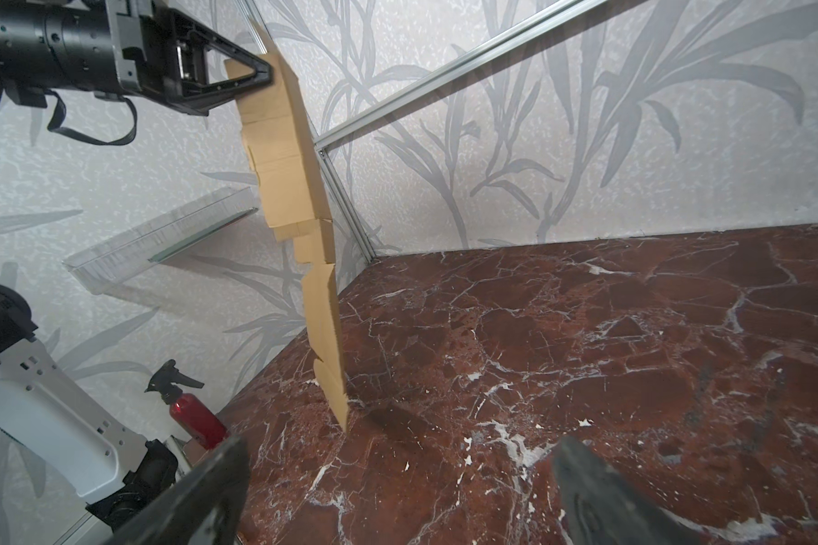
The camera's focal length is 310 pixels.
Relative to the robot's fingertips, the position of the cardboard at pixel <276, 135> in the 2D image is higher.
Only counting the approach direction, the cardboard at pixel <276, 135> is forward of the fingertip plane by 0.267 m.
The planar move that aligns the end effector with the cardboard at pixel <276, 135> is 0.114 m left and 0.066 m up.
